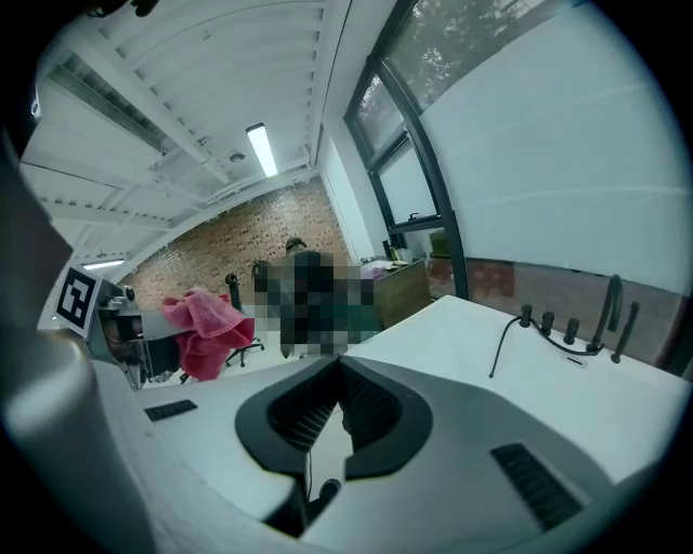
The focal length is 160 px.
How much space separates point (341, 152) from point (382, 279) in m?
1.746

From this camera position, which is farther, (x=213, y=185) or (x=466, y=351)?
(x=213, y=185)

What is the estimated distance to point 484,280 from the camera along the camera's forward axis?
1.072 metres

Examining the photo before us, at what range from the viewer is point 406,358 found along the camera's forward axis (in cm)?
78.6

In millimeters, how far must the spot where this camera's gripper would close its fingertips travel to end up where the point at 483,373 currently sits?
941

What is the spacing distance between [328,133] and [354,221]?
4.100ft

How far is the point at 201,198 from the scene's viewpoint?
219.8cm

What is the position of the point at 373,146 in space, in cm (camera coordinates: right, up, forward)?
(32.8, 149.7, 164.5)

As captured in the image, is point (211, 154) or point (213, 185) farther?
point (213, 185)

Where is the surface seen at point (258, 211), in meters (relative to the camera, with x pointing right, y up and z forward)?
(-1.689, 1.185, 2.844)

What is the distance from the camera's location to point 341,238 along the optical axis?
10.729ft

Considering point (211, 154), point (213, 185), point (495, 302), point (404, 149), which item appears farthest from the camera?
point (213, 185)

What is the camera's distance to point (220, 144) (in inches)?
57.63

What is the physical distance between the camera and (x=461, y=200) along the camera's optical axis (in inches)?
39.64

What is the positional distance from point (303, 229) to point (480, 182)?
112.31 inches

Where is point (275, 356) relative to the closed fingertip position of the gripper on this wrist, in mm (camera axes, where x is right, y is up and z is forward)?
(-892, -1031, 1769)

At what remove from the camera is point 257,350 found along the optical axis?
2145mm

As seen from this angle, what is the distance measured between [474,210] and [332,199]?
2.441 meters

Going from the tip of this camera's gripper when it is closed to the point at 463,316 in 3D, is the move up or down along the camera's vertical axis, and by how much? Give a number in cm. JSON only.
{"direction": "down", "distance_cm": 17.7}

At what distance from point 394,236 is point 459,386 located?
2.142 metres

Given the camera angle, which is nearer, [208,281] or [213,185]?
[213,185]

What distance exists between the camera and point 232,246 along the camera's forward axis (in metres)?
2.818

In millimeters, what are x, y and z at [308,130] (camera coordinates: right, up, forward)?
(-586, 2236, 2053)

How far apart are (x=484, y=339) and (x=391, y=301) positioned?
0.639 meters

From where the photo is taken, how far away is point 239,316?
189 millimetres

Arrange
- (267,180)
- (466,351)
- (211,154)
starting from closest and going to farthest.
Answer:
(466,351) → (211,154) → (267,180)

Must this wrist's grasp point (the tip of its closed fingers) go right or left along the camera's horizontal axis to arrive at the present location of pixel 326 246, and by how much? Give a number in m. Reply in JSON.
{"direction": "left", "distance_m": 0.372}
